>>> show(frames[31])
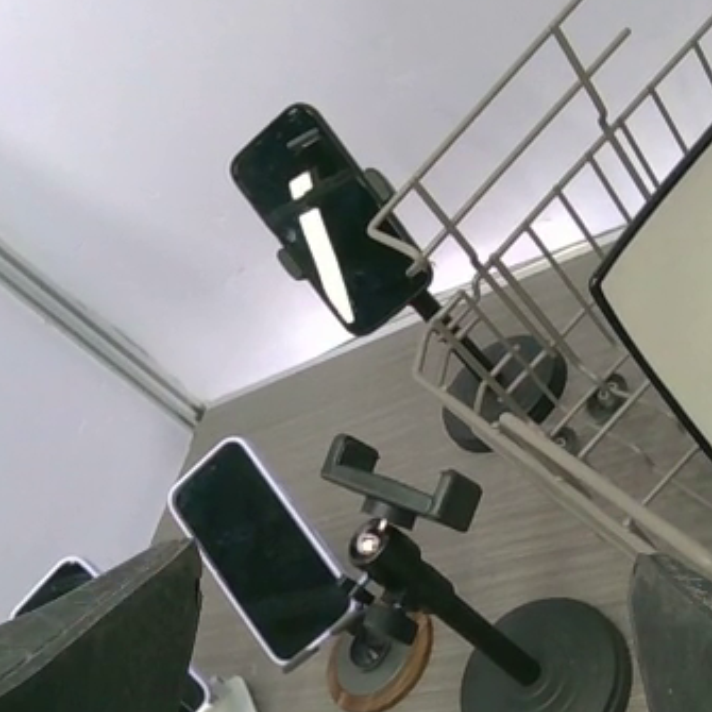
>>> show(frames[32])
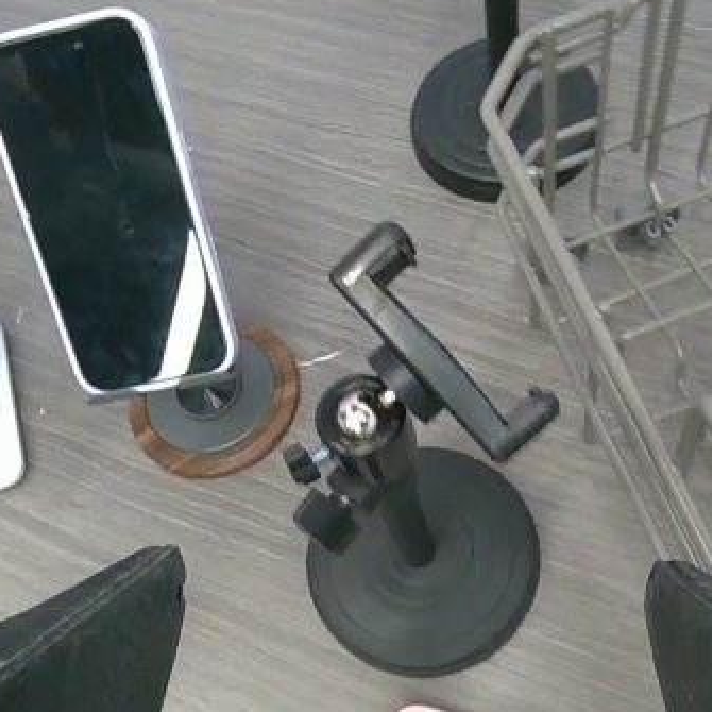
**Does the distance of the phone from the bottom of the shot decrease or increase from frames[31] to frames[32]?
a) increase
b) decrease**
a

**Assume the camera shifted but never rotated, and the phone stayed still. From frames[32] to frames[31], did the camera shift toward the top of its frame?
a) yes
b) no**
a

